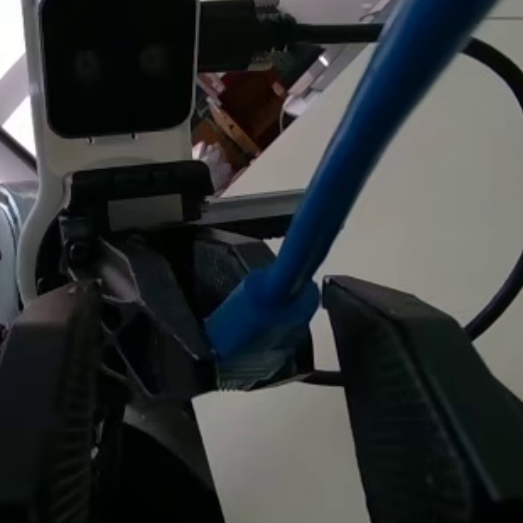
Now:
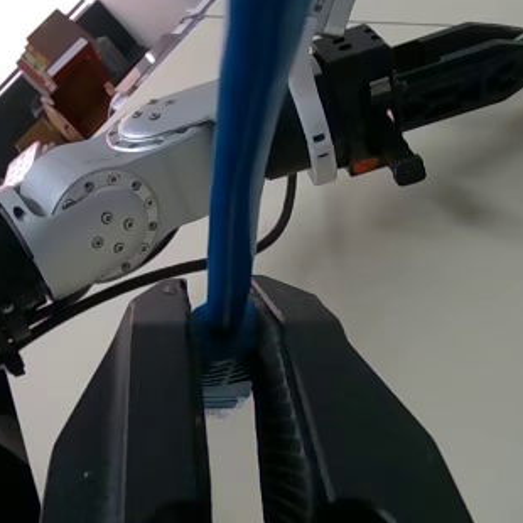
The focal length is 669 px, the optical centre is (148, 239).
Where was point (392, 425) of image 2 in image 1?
on the gripper
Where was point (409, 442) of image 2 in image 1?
on the gripper
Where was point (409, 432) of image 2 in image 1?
on the gripper
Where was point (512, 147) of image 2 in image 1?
out of view
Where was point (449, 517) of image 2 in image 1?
on the gripper
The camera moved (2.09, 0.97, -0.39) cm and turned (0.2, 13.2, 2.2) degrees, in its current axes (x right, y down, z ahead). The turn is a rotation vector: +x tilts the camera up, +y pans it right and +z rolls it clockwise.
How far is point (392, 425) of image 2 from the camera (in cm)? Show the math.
In image 1: it moves with the camera, so can't triangulate
Estimated depth ≈ 6.5 cm
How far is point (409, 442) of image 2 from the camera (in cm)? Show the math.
In image 1: it moves with the camera, so can't triangulate
Estimated depth ≈ 6.3 cm
